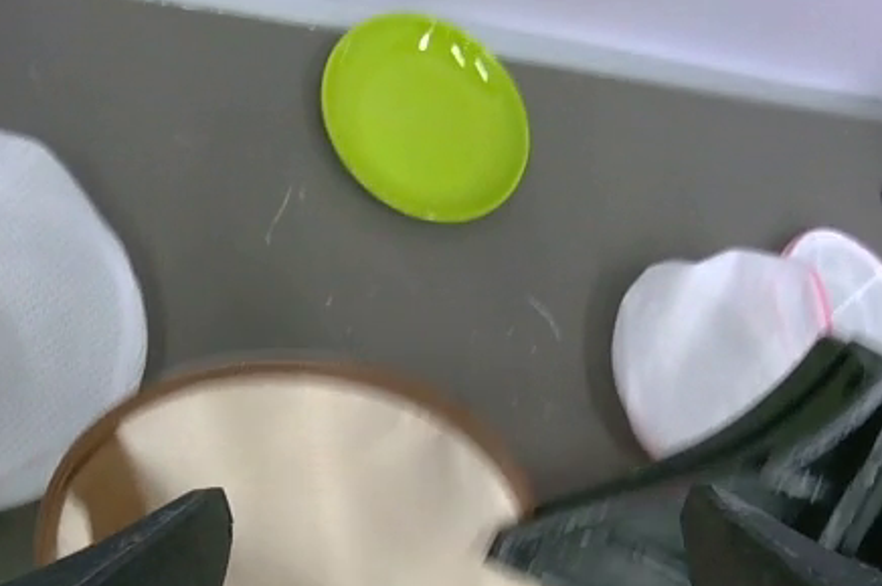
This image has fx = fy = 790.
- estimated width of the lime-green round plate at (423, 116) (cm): 15
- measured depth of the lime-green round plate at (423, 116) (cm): 55
